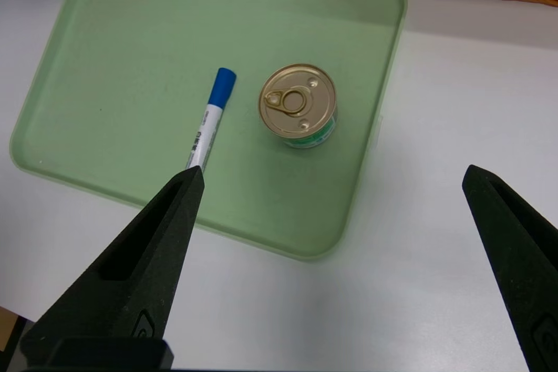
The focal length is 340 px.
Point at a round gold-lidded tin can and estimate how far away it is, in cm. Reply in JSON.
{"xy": [296, 99], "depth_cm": 28.4}
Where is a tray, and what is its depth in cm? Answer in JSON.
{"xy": [135, 54], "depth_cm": 37.0}
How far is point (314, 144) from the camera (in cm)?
30.2
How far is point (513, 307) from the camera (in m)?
0.09
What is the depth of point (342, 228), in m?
0.29
